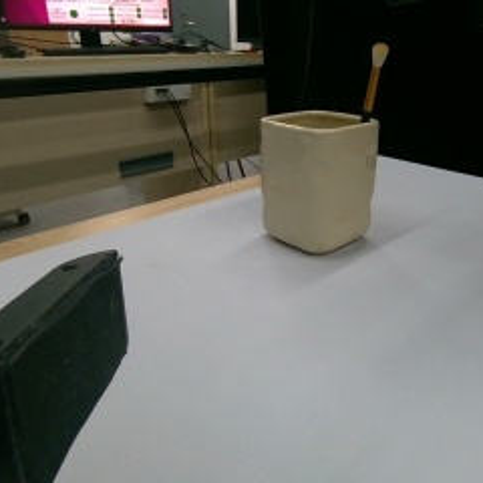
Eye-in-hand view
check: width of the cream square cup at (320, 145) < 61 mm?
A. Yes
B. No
B.
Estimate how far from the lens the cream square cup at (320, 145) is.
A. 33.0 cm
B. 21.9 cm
A.
